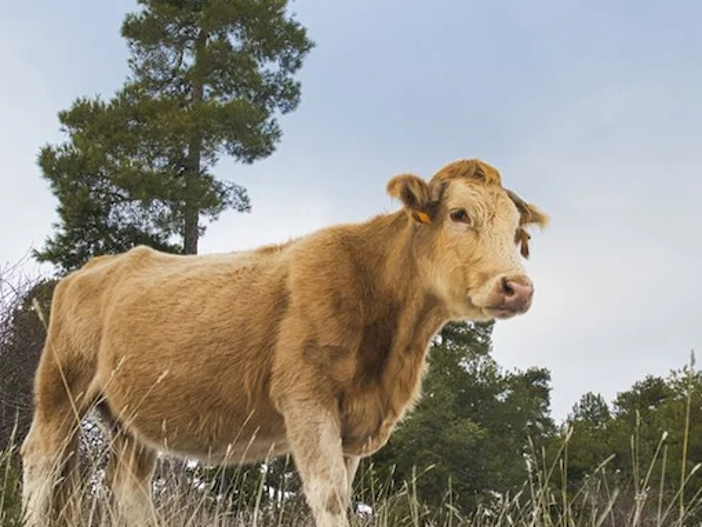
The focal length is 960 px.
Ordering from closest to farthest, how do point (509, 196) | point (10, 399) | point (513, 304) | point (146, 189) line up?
point (513, 304)
point (509, 196)
point (10, 399)
point (146, 189)

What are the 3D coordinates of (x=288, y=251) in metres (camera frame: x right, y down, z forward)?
(-0.39, -0.07, 5.99)

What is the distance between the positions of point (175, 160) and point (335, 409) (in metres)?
13.2

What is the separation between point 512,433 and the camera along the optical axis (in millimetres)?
24014

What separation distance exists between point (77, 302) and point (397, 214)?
2.43 meters

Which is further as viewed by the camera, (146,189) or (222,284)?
(146,189)

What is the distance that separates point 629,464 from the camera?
27.2 meters

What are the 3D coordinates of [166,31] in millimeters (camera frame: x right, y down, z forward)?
(-3521, -4428, 18585)

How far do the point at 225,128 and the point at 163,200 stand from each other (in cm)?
169

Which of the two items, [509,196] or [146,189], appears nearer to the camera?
[509,196]

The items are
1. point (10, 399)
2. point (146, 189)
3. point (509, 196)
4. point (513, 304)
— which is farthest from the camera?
point (146, 189)

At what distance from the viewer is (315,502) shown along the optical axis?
4.82 metres

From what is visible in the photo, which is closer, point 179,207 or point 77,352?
point 77,352

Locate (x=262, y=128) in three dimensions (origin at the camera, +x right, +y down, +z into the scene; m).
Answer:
(-1.64, -2.51, 18.07)

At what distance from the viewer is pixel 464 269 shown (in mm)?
5203

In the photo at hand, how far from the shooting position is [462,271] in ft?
17.1

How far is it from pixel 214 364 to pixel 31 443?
155 centimetres

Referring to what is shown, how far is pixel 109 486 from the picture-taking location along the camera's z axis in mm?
6535

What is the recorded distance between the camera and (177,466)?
11.7 meters

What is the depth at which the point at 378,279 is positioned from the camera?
558 centimetres

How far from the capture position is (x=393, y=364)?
18.0ft

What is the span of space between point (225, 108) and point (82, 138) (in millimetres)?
3108

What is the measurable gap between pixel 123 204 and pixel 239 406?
12.6 meters
